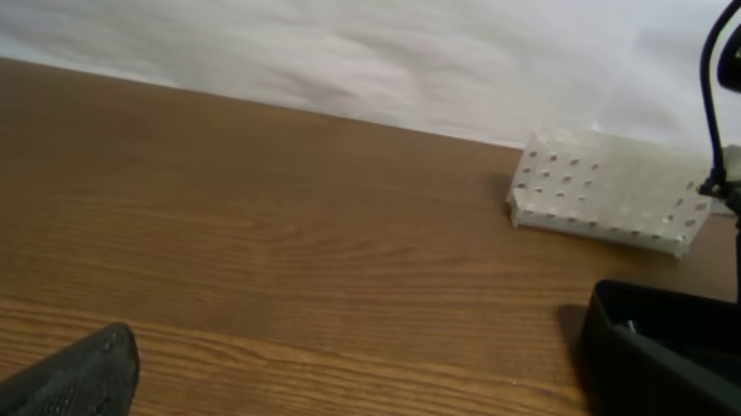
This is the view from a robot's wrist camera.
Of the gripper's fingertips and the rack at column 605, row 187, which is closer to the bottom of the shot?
The gripper's fingertips
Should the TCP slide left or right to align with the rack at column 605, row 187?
Right
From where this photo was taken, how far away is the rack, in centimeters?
46.0 centimetres
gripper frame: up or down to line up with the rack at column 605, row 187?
Down
